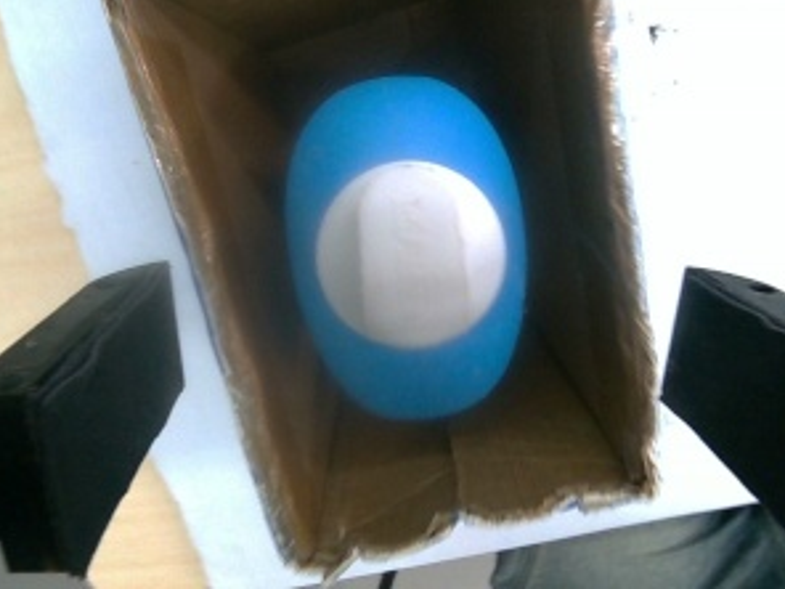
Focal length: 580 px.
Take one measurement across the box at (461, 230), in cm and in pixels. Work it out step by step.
True span ≈ 9.7 cm
Edges: (195, 265), (626, 209)
Span in the image = sqrt((626 - 195)^2 + (265 - 209)^2) = 435 px
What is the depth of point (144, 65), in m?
0.123
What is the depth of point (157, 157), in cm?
12.7
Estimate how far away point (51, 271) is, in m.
0.325
